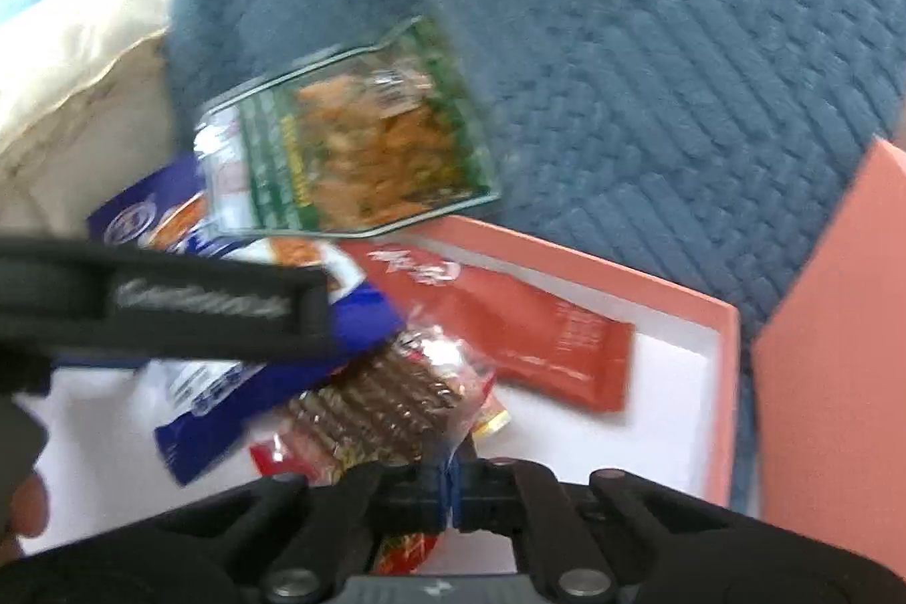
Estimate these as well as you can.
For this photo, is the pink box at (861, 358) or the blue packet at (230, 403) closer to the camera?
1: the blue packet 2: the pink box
2
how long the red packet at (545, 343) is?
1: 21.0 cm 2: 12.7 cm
2
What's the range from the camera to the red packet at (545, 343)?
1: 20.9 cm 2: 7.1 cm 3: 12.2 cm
1
